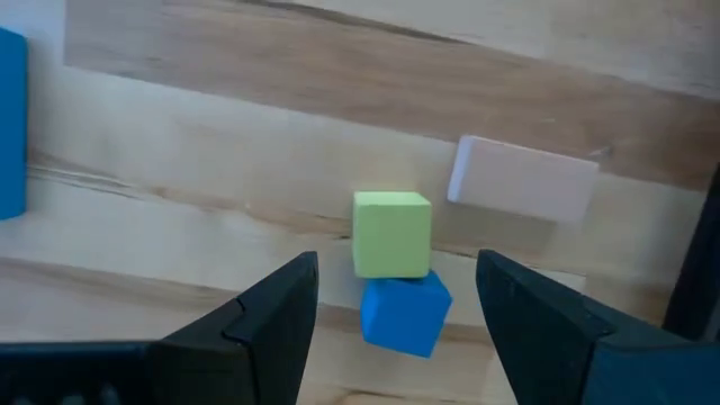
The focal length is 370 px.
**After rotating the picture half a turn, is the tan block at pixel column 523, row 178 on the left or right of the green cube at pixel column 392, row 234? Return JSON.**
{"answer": "left"}

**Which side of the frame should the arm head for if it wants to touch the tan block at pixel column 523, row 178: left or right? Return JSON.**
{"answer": "right"}

